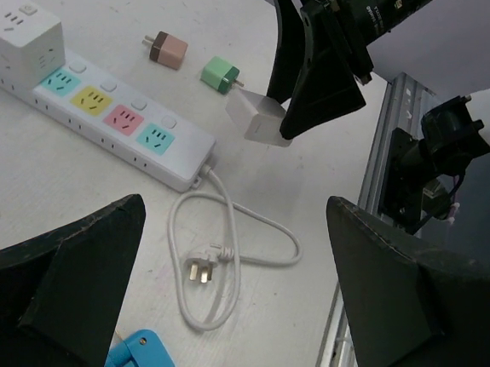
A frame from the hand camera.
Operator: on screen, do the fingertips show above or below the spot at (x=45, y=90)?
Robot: below
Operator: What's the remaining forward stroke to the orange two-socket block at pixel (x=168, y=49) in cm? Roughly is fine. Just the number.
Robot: 34
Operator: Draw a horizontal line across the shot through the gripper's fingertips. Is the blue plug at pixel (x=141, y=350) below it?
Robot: yes
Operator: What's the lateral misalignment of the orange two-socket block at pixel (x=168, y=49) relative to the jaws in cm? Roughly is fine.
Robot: left 11
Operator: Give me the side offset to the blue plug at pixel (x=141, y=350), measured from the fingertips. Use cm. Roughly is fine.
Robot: left 8
